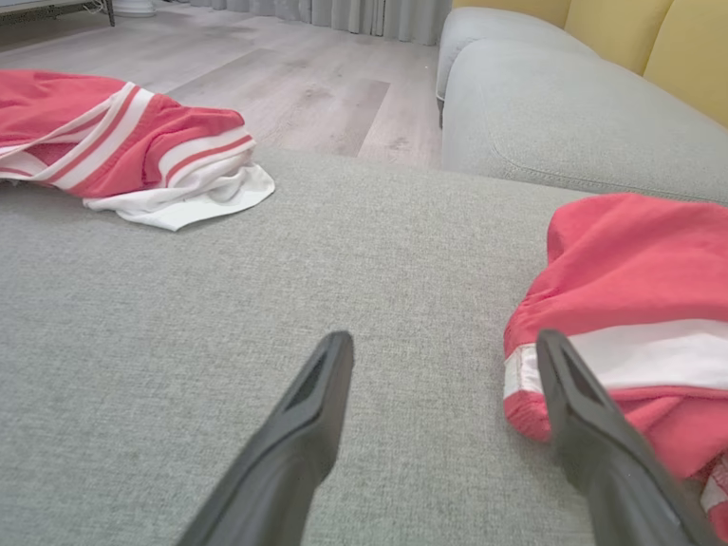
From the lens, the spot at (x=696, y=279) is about 0.175 m away.
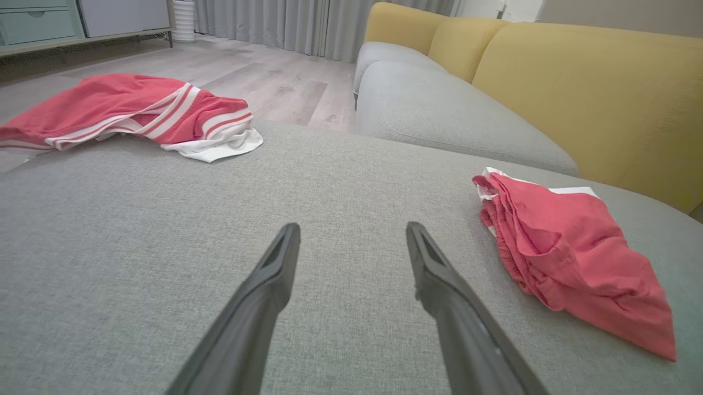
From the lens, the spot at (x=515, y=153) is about 0.641 m away.
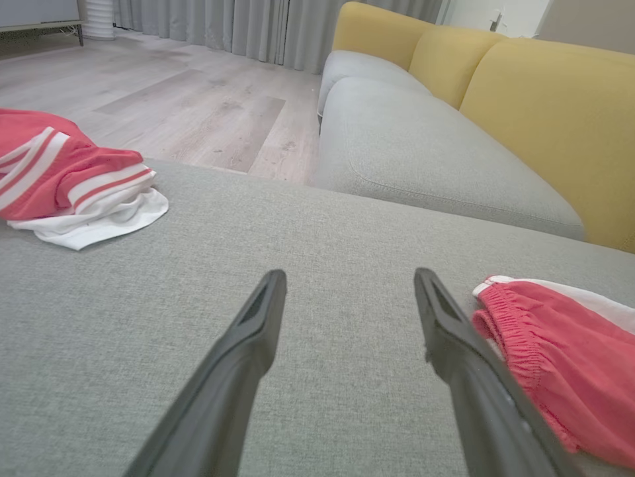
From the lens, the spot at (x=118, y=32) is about 3.114 m away.
